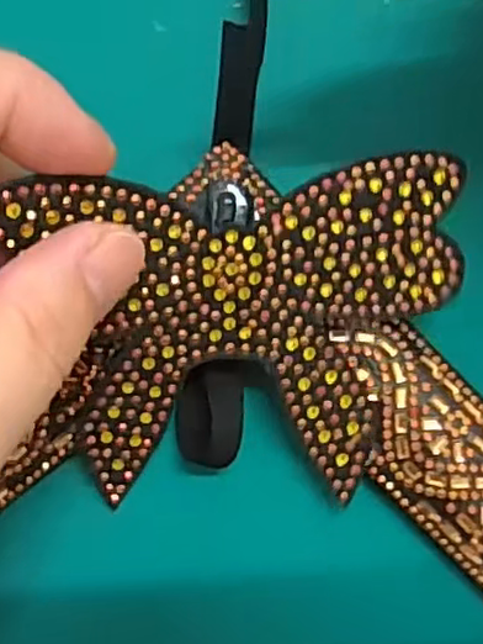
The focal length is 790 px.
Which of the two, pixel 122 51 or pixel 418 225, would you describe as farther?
pixel 122 51

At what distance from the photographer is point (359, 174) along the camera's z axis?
0.517 feet

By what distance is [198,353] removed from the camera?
16.6 cm

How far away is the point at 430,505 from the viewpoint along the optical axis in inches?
6.98

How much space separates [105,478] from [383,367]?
6.6 cm

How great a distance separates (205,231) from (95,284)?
1.09 inches

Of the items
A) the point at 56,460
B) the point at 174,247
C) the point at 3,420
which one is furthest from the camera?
the point at 56,460

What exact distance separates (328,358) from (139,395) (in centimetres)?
4.1

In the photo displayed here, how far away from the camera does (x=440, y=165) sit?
160 millimetres

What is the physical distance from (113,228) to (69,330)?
20 millimetres

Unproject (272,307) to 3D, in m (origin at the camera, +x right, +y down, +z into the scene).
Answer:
(0.006, -0.003, 0.165)

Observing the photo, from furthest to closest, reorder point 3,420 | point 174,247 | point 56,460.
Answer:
point 56,460, point 174,247, point 3,420

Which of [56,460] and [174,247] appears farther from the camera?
[56,460]

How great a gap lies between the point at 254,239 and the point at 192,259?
0.043 ft

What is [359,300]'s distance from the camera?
0.169 m

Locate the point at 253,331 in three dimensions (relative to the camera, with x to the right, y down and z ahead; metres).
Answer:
(0.002, 0.002, 0.166)

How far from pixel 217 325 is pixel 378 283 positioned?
35 mm

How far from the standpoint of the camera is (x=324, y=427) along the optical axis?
0.174 m

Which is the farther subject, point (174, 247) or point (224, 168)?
point (224, 168)

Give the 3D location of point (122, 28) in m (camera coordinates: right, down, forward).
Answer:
(-0.029, -0.070, 0.189)

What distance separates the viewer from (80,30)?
0.618 ft

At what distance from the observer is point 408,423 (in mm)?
176

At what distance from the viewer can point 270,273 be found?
16.2 centimetres
